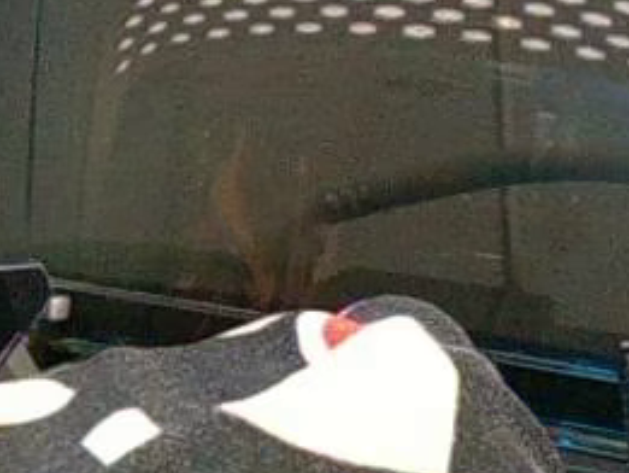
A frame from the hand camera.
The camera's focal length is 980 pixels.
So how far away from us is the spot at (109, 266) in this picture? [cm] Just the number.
45.0

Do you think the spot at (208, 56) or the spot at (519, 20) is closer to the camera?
spot at (519, 20)

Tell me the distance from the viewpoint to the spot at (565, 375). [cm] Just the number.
35.6

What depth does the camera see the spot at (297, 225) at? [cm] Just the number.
40.8

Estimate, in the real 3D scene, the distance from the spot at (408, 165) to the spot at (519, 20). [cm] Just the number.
7.0

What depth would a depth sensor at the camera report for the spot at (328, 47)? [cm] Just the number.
38.8

